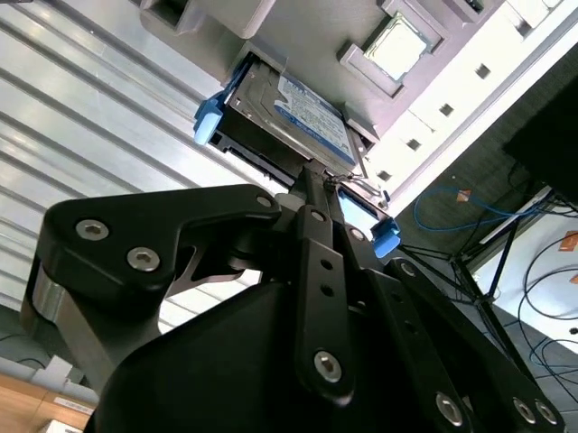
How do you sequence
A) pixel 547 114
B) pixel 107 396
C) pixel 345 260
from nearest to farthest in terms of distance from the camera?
pixel 107 396 → pixel 345 260 → pixel 547 114

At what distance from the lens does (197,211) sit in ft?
0.307

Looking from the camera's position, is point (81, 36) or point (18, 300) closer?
point (81, 36)

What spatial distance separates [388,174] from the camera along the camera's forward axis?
346 mm

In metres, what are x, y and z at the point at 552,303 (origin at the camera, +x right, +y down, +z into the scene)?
(1.012, 0.341, 1.353)

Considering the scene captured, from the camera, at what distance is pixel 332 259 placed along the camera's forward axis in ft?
0.316

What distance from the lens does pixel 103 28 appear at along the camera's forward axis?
0.281 m

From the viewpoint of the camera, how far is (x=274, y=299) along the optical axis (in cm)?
8.3

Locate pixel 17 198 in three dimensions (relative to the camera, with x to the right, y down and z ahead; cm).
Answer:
(-27.9, -1.7, 36.5)

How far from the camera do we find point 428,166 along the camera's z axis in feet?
1.118

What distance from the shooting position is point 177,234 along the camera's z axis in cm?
8.4

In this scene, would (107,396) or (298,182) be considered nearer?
(107,396)

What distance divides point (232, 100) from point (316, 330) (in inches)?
4.84

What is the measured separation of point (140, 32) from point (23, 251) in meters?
0.286

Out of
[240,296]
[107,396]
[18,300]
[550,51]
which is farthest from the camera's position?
[18,300]

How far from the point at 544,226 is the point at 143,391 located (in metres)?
1.420

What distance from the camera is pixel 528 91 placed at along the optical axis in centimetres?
107.1

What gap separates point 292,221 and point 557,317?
1.712 meters

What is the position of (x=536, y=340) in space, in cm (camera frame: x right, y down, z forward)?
(108.9, 55.1, 154.5)

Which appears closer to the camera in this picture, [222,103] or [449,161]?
[222,103]

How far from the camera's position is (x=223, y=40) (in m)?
0.280

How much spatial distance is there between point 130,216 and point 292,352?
4.8 centimetres
